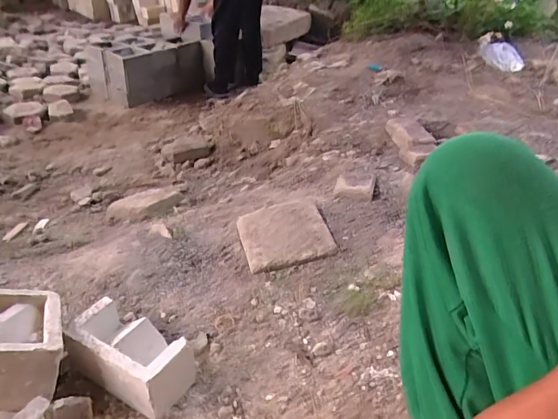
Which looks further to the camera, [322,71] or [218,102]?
[218,102]

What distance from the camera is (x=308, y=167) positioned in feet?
4.711

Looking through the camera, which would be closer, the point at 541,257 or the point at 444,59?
the point at 541,257

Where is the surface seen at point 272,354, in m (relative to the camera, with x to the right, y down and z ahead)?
(-0.012, 0.261, 0.788)

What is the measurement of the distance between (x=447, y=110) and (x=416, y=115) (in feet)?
0.483

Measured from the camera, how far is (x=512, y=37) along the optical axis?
2.225m

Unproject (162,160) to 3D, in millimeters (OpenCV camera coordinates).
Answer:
(-489, -206, 1850)

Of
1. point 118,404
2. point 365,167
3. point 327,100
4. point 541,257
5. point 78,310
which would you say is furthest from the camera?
point 327,100

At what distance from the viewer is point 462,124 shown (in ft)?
5.246

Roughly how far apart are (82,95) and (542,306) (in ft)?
8.075

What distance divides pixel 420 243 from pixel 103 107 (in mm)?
2299

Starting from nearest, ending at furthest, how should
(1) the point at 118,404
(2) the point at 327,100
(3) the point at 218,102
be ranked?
(1) the point at 118,404
(2) the point at 327,100
(3) the point at 218,102

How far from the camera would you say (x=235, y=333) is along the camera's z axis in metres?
0.822

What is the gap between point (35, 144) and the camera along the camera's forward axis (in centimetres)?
201.5

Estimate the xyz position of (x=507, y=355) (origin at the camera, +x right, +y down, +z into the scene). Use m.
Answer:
(0.193, 0.123, 0.370)

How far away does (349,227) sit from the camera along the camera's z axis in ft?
3.376

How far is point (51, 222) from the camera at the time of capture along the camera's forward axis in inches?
58.34

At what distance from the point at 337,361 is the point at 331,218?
37.8cm

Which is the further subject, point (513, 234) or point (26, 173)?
point (26, 173)

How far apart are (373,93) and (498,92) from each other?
0.522 m

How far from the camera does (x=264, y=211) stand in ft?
3.481

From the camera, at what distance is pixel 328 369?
2.486 ft

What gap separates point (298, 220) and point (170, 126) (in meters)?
1.450
